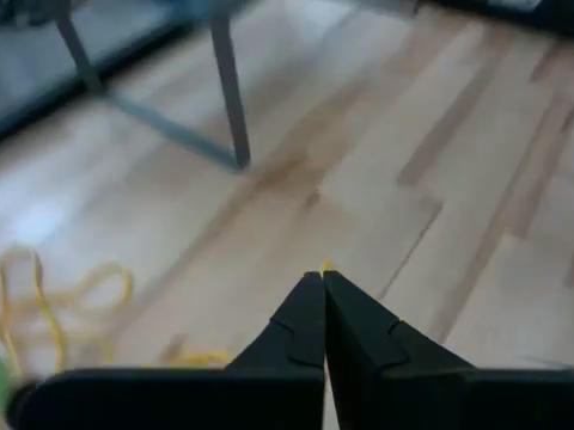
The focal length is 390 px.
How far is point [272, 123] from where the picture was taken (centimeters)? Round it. Looks like 36 cm.
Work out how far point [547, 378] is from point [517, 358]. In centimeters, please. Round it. I get 22 cm.
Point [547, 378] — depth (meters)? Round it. I'd say 0.04 m.
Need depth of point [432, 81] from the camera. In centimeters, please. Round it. 38 cm.
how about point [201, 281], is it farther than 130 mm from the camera Yes.
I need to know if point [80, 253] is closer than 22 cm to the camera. No.
